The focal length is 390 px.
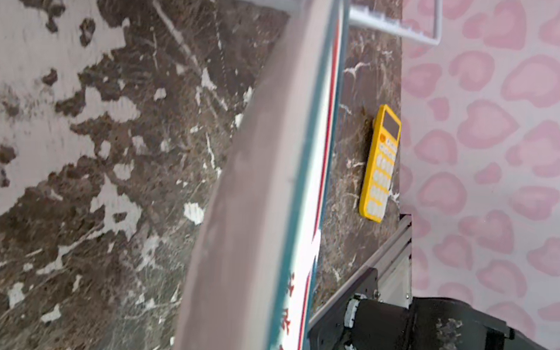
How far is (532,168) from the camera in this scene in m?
0.729

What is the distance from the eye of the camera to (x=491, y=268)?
2.550 ft

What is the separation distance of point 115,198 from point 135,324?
0.244ft

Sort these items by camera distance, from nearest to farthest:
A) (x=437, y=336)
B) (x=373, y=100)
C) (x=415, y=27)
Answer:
(x=437, y=336) → (x=373, y=100) → (x=415, y=27)

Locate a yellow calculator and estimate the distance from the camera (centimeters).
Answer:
(381, 164), 58.5 centimeters

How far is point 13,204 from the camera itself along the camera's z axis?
15.6cm

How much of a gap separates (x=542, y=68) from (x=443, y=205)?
0.231m

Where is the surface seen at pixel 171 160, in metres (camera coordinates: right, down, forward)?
(-0.072, -0.009, 0.247)

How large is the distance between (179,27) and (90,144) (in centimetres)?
10.1

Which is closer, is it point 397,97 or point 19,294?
point 19,294

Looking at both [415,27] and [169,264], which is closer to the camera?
[169,264]

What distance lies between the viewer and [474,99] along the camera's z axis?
0.743m

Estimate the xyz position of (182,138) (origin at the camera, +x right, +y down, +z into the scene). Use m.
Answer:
(-0.066, -0.023, 0.256)

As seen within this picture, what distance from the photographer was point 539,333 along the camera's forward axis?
0.764 meters

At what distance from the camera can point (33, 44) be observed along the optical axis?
0.166m

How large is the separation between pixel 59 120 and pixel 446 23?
27.38 inches

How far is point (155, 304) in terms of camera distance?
9.28 inches

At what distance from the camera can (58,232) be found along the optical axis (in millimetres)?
175
